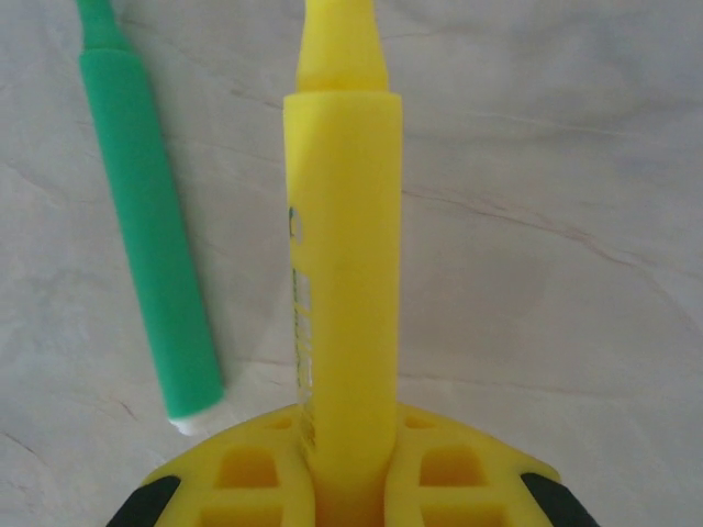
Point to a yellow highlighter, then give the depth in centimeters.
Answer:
(343,253), 5.1 centimeters

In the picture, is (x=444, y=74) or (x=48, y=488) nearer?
(x=444, y=74)

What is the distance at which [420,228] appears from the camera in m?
0.108

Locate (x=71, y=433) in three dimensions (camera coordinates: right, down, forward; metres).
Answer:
(-0.087, 0.054, 0.136)

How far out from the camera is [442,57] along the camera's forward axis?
10.2cm

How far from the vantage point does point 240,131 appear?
11.3 cm

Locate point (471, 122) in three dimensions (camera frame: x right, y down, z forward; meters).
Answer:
(0.030, -0.034, 0.102)

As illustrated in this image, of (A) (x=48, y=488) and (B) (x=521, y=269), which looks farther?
(A) (x=48, y=488)

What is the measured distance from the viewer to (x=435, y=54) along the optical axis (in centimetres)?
10.2

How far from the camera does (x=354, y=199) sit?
1.97 inches

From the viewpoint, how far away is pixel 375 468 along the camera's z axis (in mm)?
62

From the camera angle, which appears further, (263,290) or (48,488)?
(48,488)

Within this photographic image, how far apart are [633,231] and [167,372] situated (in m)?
0.118

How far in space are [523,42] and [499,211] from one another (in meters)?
0.039

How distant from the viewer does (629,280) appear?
0.101m

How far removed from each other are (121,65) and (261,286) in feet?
0.212

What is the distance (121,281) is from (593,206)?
127 millimetres

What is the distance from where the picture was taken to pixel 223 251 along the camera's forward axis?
0.118 metres
